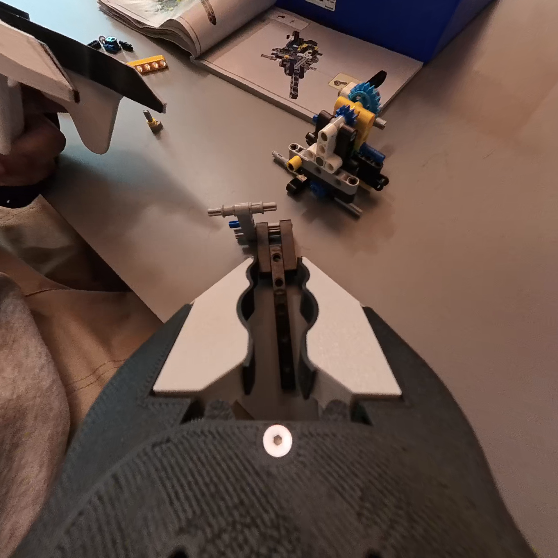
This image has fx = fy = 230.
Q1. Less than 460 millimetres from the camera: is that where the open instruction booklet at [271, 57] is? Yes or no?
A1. Yes.

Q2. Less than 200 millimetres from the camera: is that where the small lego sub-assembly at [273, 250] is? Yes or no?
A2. Yes.

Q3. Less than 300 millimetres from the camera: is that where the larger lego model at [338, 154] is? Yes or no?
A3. Yes.

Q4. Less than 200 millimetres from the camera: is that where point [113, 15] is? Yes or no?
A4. No.

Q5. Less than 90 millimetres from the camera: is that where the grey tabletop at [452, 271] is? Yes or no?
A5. No.

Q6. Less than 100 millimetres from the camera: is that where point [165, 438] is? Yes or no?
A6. Yes.

